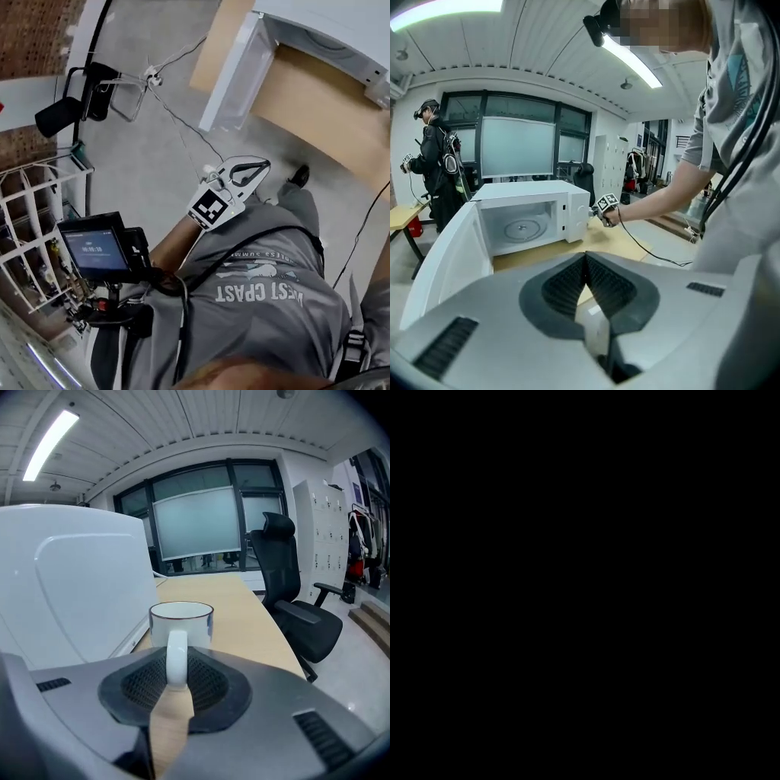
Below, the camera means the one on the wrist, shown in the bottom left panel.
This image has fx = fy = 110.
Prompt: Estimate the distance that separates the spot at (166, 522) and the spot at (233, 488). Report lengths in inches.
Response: I get 59.6 in.

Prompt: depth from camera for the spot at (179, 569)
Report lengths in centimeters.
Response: Close to 260.6 cm.

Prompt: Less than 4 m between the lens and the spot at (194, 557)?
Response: yes

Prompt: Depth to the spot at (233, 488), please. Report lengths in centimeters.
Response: Maybe 186.4 cm.

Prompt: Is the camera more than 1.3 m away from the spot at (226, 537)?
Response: yes

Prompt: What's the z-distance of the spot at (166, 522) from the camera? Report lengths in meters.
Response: 2.252 m or so.

